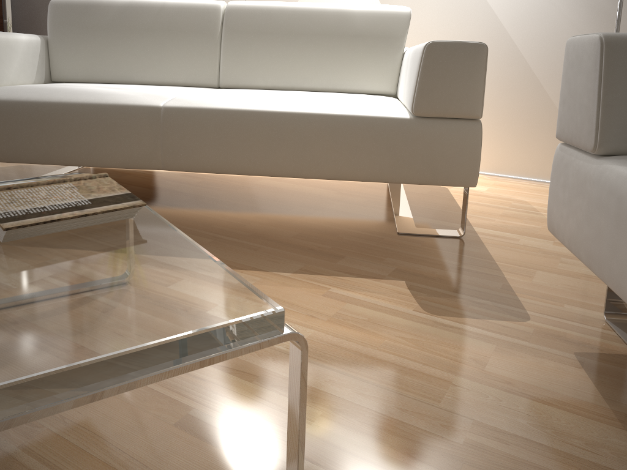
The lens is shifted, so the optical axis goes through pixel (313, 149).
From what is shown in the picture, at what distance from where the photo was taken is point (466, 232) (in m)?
1.68

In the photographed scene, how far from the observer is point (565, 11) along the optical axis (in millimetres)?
2319

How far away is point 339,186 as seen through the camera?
2224 mm

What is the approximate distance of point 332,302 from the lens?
3.81 ft

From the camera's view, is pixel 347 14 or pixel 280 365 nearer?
pixel 280 365

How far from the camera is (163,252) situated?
0.73m

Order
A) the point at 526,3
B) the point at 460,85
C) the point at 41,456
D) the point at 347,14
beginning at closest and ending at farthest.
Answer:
the point at 41,456 → the point at 460,85 → the point at 347,14 → the point at 526,3

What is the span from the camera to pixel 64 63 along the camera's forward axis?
6.99 feet

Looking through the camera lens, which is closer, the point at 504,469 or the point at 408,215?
the point at 504,469

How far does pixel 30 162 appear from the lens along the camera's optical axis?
5.13 feet

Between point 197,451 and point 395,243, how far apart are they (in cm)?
94

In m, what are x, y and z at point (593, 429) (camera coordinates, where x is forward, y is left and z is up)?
(0.78, -0.41, -0.41)

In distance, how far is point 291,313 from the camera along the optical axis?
1.10 m

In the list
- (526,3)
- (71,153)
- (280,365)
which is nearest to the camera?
(280,365)

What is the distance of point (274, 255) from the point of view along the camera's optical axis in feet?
4.67

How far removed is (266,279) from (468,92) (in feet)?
2.32

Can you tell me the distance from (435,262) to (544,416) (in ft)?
2.02

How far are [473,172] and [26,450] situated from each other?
1145mm

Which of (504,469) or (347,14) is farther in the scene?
(347,14)

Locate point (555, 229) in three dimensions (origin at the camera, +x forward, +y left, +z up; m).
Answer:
(1.04, -0.47, -0.16)

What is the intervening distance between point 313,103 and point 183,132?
375mm

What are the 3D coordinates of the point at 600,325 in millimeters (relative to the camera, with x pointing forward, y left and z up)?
(1095, -586, -361)

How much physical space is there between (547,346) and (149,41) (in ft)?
5.68
